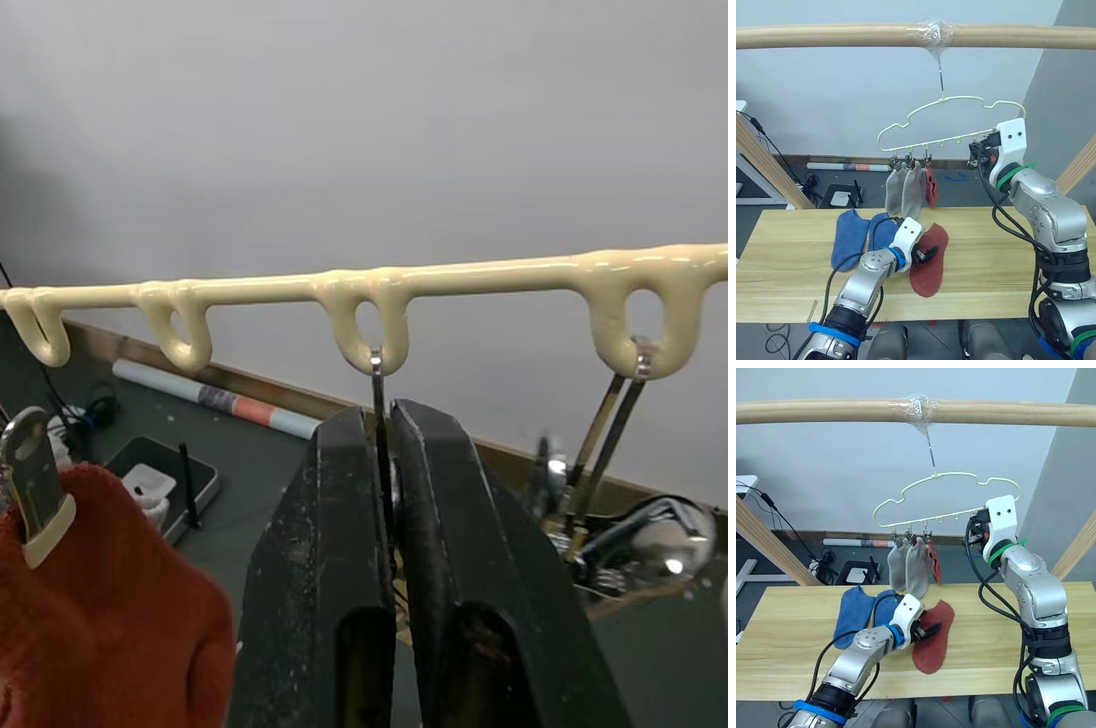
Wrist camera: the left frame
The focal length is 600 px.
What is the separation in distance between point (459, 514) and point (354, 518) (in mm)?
12

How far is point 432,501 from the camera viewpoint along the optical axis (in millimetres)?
72

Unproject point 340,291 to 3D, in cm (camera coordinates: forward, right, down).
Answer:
(11.3, -0.5, -1.4)

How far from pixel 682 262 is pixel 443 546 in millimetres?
67

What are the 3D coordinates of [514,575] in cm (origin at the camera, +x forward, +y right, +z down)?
(6.3, 1.6, 2.2)

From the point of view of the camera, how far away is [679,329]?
105 millimetres

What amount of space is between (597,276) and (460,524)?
2.19 inches

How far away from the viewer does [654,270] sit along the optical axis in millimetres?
101

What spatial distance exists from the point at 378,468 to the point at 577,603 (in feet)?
0.106

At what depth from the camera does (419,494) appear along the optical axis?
75 mm

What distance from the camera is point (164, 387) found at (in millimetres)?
1307

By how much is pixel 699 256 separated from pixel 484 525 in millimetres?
64

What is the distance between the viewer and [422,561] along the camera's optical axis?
6.9cm

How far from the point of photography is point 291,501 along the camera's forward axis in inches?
2.94

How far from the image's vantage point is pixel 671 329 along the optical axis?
0.348ft

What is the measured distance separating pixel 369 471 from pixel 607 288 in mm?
56

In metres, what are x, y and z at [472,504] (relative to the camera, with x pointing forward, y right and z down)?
(0.072, 0.013, 0.017)

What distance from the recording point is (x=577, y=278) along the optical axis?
0.104 meters
